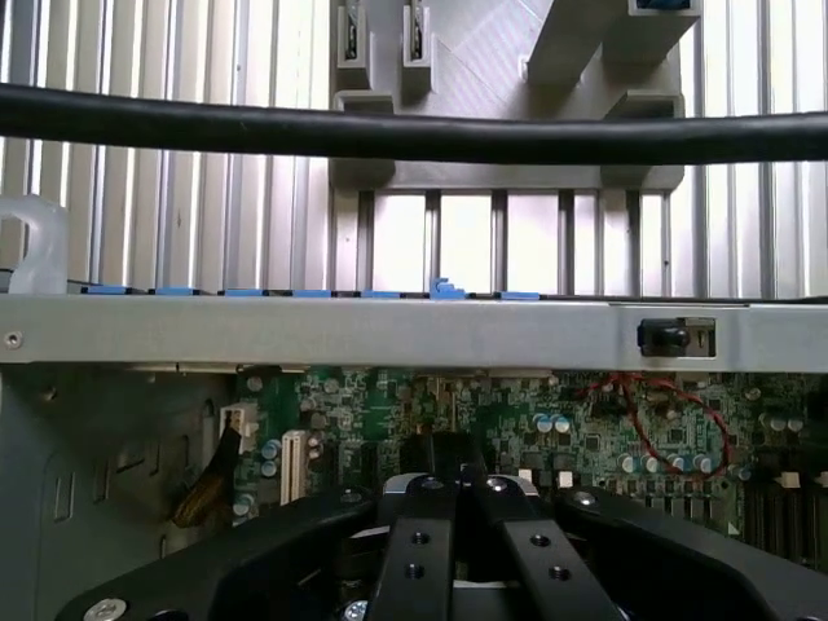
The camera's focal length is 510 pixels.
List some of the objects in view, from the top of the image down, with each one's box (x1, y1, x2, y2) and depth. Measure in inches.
white plastic hook: [0, 195, 69, 294], 6.1 in
green circuit board: [235, 369, 828, 537], 10.5 in
red wire: [582, 373, 731, 479], 10.6 in
black ribbon cable: [171, 426, 241, 528], 8.2 in

